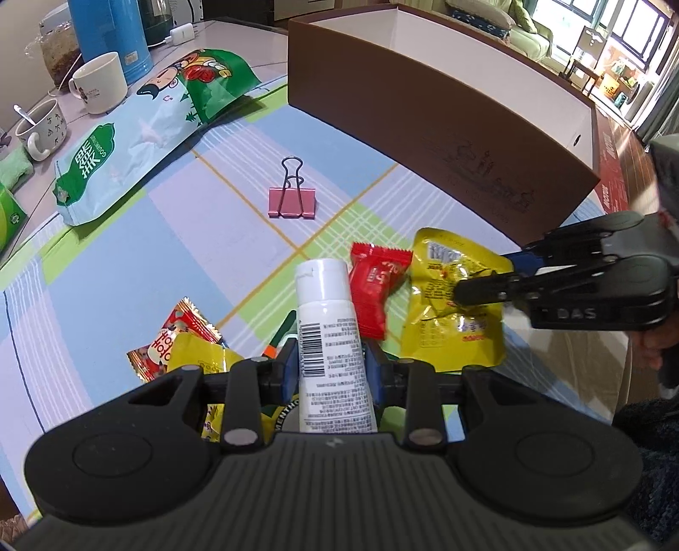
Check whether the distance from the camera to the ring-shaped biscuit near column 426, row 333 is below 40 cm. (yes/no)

This photo doesn't show any ring-shaped biscuit.

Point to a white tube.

column 328, row 322

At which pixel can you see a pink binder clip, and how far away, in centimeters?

column 292, row 203, 27.0 cm

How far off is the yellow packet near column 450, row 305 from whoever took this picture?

21.3 cm.

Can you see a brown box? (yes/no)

Yes.

